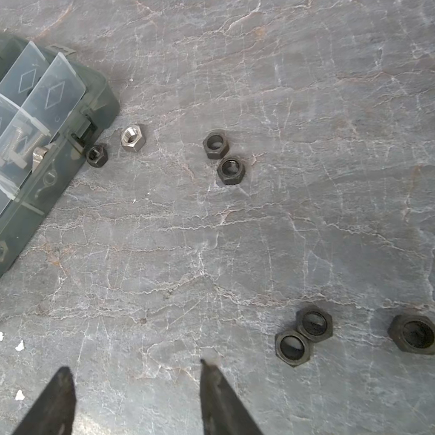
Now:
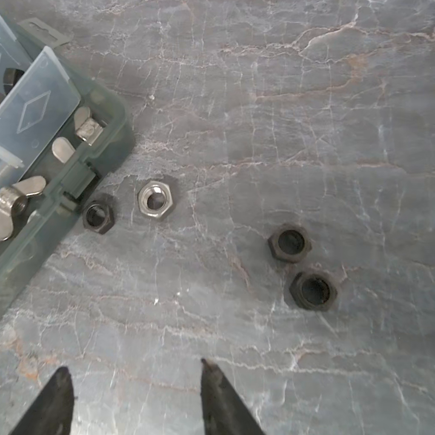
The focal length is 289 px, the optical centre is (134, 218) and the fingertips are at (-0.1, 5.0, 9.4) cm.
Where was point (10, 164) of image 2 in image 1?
[42, 132]
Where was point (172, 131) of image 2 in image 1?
[144, 97]
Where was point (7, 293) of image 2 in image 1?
[38, 206]
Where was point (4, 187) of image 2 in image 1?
[38, 147]
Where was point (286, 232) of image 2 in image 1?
[212, 136]
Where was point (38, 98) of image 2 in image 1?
[57, 86]
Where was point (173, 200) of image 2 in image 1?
[143, 135]
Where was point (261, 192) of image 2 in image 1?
[200, 121]
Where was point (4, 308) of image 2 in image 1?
[38, 224]
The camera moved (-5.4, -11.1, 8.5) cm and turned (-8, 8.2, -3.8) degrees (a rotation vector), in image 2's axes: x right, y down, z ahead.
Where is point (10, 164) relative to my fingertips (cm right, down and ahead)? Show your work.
In image 1: (42, 132)
Lens distortion: small
Without the rotation = (42, 132) rotated by (8, -8.2, 3.8) degrees = (-5, 71)
Disparity in y = 71 - 164 = -93 px
Pixels from centre = 71 - 218 = -147 px
Depth = (focal length * move down - pixels from centre * move ahead) / disparity = (289 * (-11.1) - (-147) * 8.5) / (-93) = (-3207.9 - (-1249.5)) / (-93) = -1958.4 / (-93) = 21.1 cm
Right of the camera ~ -9.1 cm
Down from the camera ~ -3.7 cm
From the fingertips = (right, down, depth) - fingertips = (-9.1, -3.7, 21.1) - (-0.1, 5.0, 9.4) = (-9.0, -8.7, 11.7) cm
Would closing now pinch that exact spot? no
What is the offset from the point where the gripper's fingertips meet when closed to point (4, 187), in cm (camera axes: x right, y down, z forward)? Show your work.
In image 1: (38, 147)
Lens distortion: small
Without the rotation = (38, 147) rotated by (8, -8.2, 3.8) degrees = (-10, 88)
Disparity in y = 88 - 187 = -99 px
Pixels from centre = 88 - 218 = -130 px
Depth = (focal length * move down - pixels from centre * move ahead) / disparity = (289 * (-11.1) - (-130) * 8.5) / (-99) = (-3207.9 - (-1105)) / (-99) = -2102.9 / (-99) = 21.2 cm
Right of the camera = (x - centre x) * depth / focal length = (4 - 134) * 21.2 / 289 = -9.5 cm
Down from the camera = (y - centre y) * depth / focal length = (187 - 218) * 21.2 / 289 = -2.3 cm
From the fingertips = (right, down, depth) - fingertips = (-9.5, -2.3, 21.2) - (-0.1, 5.0, 9.4) = (-9.4, -7.3, 11.8) cm
Would closing now pinch that exact spot? no
